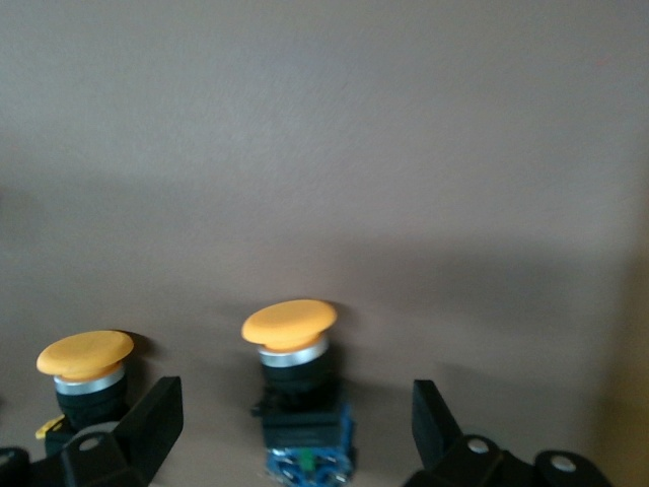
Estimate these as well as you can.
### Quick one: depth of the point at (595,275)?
16.2 centimetres

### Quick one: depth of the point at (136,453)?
11.4 centimetres

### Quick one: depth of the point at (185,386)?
19.9 centimetres

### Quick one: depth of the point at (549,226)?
16.2 centimetres

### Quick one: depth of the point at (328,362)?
16.6 centimetres

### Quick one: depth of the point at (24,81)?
19.2 centimetres

